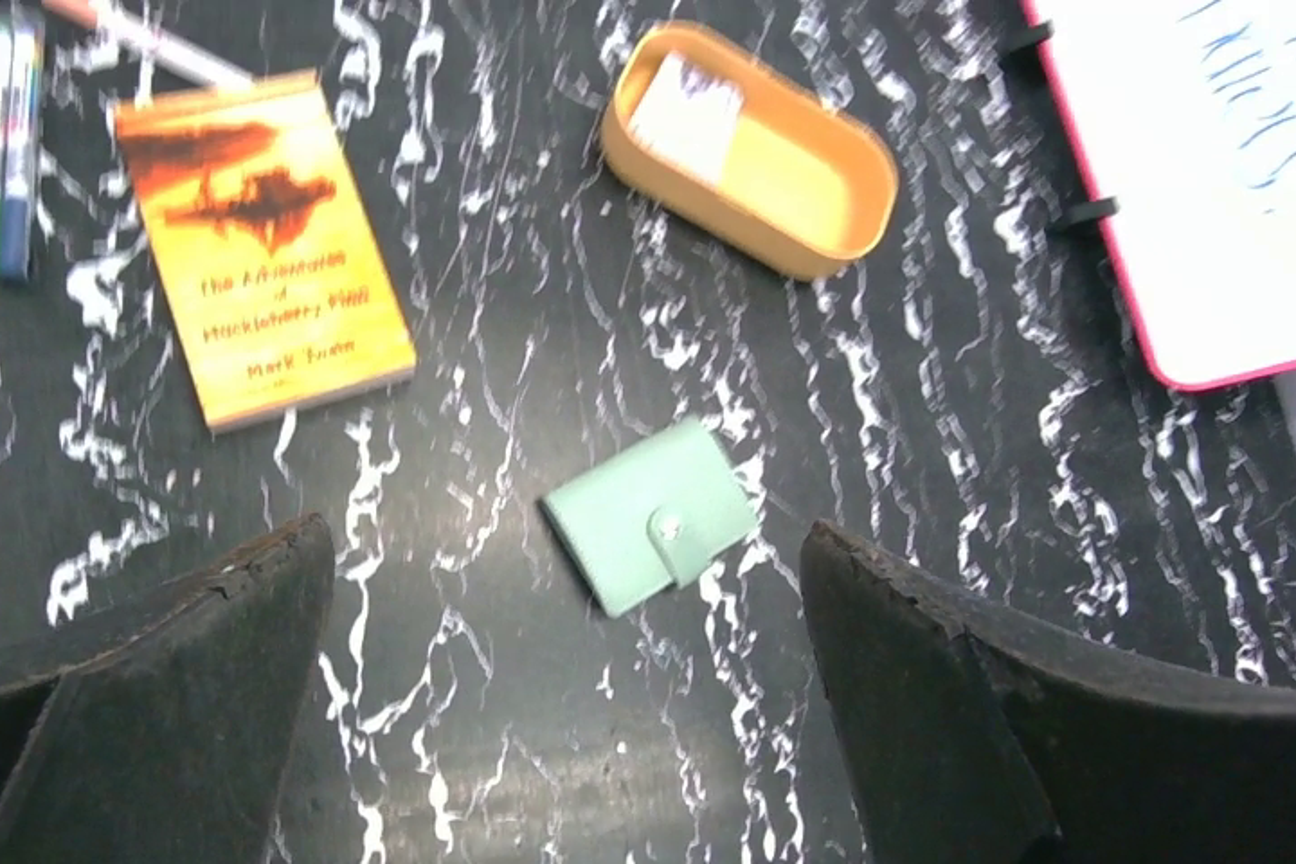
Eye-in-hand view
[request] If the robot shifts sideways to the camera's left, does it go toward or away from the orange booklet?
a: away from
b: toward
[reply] b
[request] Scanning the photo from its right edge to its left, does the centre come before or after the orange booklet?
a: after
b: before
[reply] b
